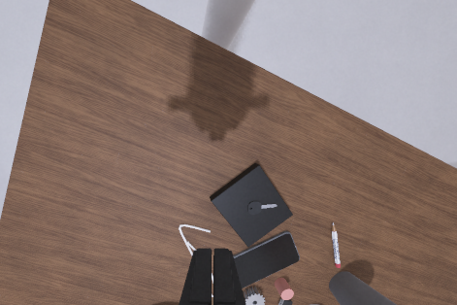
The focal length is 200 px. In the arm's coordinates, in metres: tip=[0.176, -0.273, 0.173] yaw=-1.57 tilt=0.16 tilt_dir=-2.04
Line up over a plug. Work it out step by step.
Plug: pixel (284, 302)
Spot straight below the gripper: (193, 172)
Error right in the picture ≈ 0.187 m
Error up in the picture ≈ -0.282 m
Picture right, in the arm's axes = (cos(yaw), sin(yaw)) = (cos(-1.57), sin(-1.57)) = (0.001, -1.000)
Picture up, in the arm's axes = (-sin(yaw), cos(yaw)) = (1.000, 0.001)
Move = error right * picture right + error up * picture up = 0.187 * (0.001, -1.000) + (-0.282) * (1.000, 0.001) = (-0.282, -0.187) m
Goal = tip + move = (0.176, -0.273) + (-0.282, -0.187) = (-0.106, -0.460) m
Distance to move = sqrt((-0.282)^2 + (-0.187)^2) = 0.338 m
Lined up already (within 0.02 m)? 0.338 >= 0.02, so no
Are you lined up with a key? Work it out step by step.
Key: pixel (258, 207)
Spot straight below the gripper: (193, 172)
Error right in the picture ≈ 0.109 m
Error up in the picture ≈ -0.058 m
Picture right, in the arm's axes = (cos(yaw), sin(yaw)) = (cos(-1.57), sin(-1.57)) = (0.001, -1.000)
Picture up, in the arm's axes = (-sin(yaw), cos(yaw)) = (1.000, 0.001)
Move = error right * picture right + error up * picture up = 0.109 * (0.001, -1.000) + (-0.058) * (1.000, 0.001) = (-0.058, -0.109) m
Goal = tip + move = (0.176, -0.273) + (-0.058, -0.109) = (0.118, -0.382) m
Distance to move = sqrt((-0.058)^2 + (-0.109)^2) = 0.123 m
Lined up (within 0.02 m)? 0.123 >= 0.02, so no
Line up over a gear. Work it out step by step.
Gear: pixel (253, 298)
Spot straight below the gripper: (193, 172)
Error right in the picture ≈ 0.114 m
Error up in the picture ≈ -0.253 m
Picture right, in the arm's axes = (cos(yaw), sin(yaw)) = (cos(-1.57), sin(-1.57)) = (0.001, -1.000)
Picture up, in the arm's axes = (-sin(yaw), cos(yaw)) = (1.000, 0.001)
Move = error right * picture right + error up * picture up = 0.114 * (0.001, -1.000) + (-0.253) * (1.000, 0.001) = (-0.253, -0.114) m
Goal = tip + move = (0.176, -0.273) + (-0.253, -0.114) = (-0.077, -0.387) m
Distance to move = sqrt((-0.253)^2 + (-0.114)^2) = 0.277 m
Lined up already (within 0.02 m)? 0.277 >= 0.02, so no
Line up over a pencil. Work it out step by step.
Pencil: pixel (336, 247)
Spot straight below the gripper: (193, 172)
Error right in the picture ≈ 0.283 m
Error up in the picture ≈ -0.157 m
Picture right, in the arm's axes = (cos(yaw), sin(yaw)) = (cos(-1.57), sin(-1.57)) = (0.001, -1.000)
Picture up, in the arm's axes = (-sin(yaw), cos(yaw)) = (1.000, 0.001)
Move = error right * picture right + error up * picture up = 0.283 * (0.001, -1.000) + (-0.157) * (1.000, 0.001) = (-0.157, -0.283) m
Goal = tip + move = (0.176, -0.273) + (-0.157, -0.283) = (0.019, -0.556) m
Distance to move = sqrt((-0.157)^2 + (-0.283)^2) = 0.324 m
Lined up already (within 0.02 m)? 0.324 >= 0.02, so no
